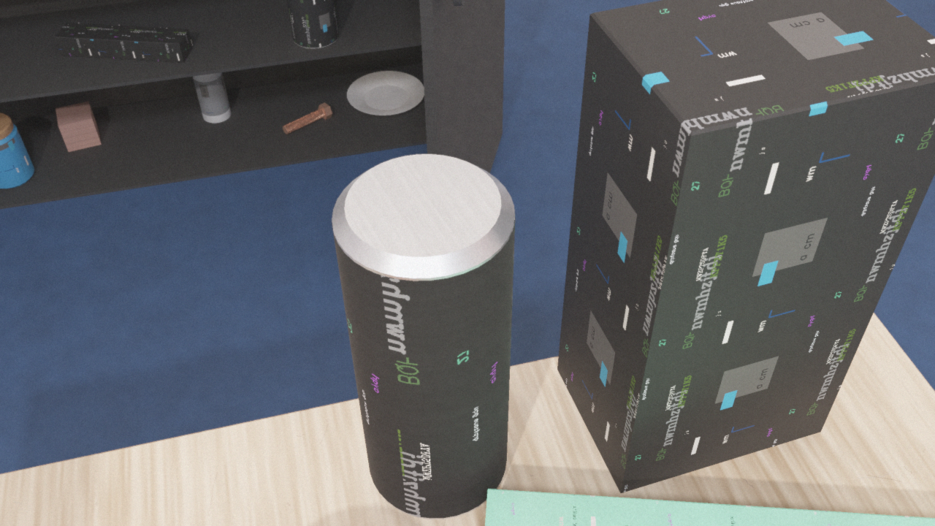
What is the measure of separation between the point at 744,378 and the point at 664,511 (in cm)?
5.4

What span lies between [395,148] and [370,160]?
0.171ft

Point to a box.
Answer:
(735, 218)

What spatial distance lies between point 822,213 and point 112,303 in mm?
1256

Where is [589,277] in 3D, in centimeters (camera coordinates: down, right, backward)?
(0.5, 4.3, -32.7)

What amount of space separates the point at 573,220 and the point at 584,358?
57 mm

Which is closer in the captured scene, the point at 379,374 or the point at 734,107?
the point at 734,107

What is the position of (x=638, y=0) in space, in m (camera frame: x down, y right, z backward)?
(-0.559, 0.365, -1.971)

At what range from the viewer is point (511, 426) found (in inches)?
14.65

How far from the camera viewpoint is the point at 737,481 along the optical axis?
35.3cm

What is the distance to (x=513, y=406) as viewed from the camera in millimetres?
379

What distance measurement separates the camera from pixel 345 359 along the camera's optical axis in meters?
1.279

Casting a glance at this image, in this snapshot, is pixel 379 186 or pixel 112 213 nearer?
pixel 379 186

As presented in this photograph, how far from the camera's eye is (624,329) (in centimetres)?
30.6

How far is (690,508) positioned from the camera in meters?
0.316

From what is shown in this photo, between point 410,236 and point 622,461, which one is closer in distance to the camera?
point 410,236

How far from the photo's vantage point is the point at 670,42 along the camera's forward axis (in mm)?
261

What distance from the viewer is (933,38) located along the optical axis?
0.261m
